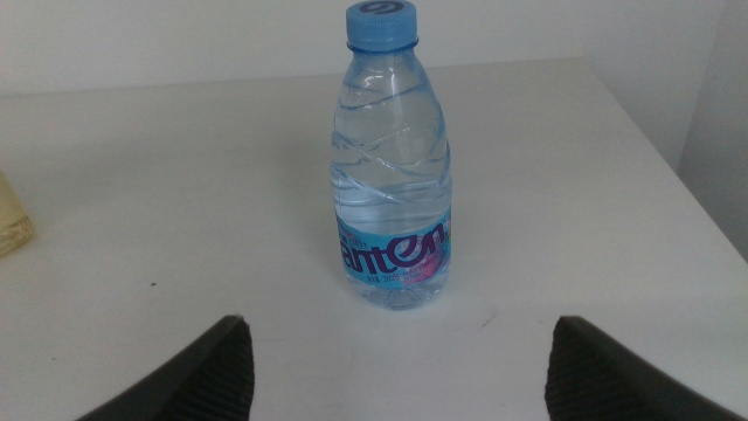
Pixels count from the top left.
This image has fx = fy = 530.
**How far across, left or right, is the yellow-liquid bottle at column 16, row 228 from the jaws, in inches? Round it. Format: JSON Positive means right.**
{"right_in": -11}

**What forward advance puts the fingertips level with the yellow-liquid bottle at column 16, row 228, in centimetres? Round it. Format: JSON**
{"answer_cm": 26}

